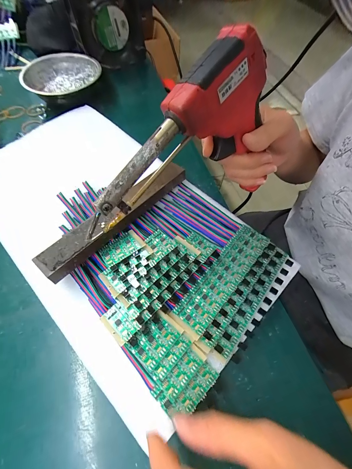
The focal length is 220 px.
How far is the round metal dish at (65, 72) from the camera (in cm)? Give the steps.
Edges: (20, 83), (100, 64)
Real span: about 14.7 cm
Apparent span = sqrt((100 - 20)^2 + (83 - 64)^2) = 82 px
Distance = focal length * real span / apparent span = 220 * 14.7 / 82 = 39.4 cm
